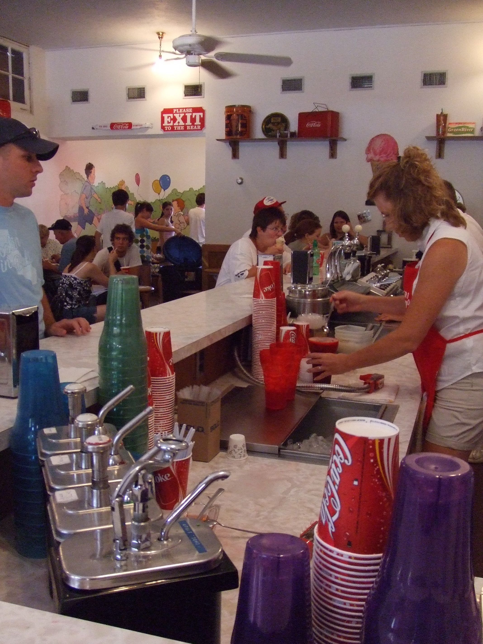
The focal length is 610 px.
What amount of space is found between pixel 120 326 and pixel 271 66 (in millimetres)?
7619

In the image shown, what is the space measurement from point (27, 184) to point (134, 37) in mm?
6754

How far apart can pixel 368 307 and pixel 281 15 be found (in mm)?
5765

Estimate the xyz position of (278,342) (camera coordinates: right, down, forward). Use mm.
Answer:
(146, 79, 2404)

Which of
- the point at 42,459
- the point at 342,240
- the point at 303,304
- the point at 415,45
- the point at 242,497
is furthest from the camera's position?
the point at 415,45

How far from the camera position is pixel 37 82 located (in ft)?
30.2

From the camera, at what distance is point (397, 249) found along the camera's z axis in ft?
26.3

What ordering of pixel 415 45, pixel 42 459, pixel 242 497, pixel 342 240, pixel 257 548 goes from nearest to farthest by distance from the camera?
pixel 257 548 → pixel 42 459 → pixel 242 497 → pixel 342 240 → pixel 415 45

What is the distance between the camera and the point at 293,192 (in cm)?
831

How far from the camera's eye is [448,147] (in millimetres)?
7551

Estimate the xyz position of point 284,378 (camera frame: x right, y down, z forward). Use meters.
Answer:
(0.15, 0.20, 2.19)

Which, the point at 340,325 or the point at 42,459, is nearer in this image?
the point at 42,459

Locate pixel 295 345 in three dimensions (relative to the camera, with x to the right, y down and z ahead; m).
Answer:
(0.20, 0.09, 2.27)

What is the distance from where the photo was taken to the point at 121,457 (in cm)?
104

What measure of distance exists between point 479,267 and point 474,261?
26 millimetres

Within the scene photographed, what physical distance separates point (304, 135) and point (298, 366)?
6.25m

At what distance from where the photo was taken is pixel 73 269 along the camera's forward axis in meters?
6.22

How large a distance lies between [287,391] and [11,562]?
4.03ft

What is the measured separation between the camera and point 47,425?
1.19m

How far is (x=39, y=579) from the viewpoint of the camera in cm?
114

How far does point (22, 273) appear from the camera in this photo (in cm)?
254

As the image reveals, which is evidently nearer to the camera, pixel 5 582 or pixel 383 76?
pixel 5 582

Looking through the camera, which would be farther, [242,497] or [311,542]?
[242,497]
